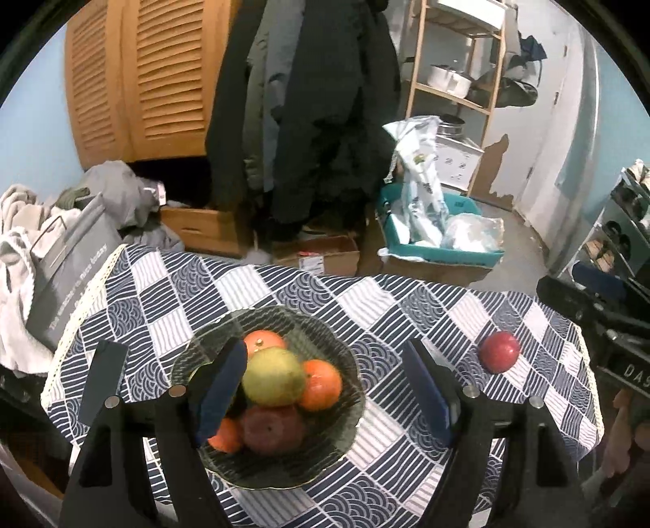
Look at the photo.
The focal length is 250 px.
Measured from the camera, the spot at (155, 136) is 55.6 centimetres away.
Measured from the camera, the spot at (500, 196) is 150.8 centimetres away.
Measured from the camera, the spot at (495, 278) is 104.8 centimetres away.
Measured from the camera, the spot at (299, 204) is 58.6 centimetres away.
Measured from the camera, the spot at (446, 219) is 61.0 centimetres away.
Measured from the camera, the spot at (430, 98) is 75.0 centimetres away.
